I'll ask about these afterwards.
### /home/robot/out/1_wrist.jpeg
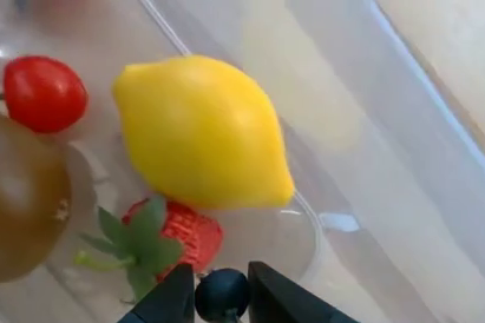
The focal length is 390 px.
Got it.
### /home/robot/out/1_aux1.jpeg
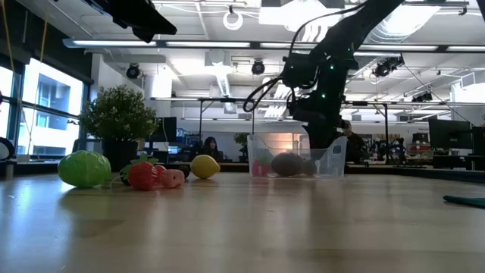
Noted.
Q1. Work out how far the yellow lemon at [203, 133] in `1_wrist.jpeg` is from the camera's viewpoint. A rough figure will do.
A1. 103 millimetres

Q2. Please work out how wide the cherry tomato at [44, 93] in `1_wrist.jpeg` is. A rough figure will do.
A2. 25 millimetres

